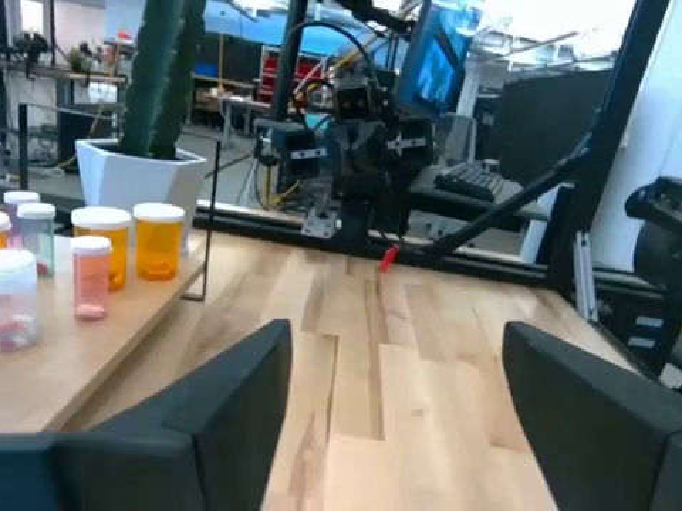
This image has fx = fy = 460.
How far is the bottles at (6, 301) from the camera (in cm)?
34.7
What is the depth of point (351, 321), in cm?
61.5
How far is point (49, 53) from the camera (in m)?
3.84
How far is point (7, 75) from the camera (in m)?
3.78
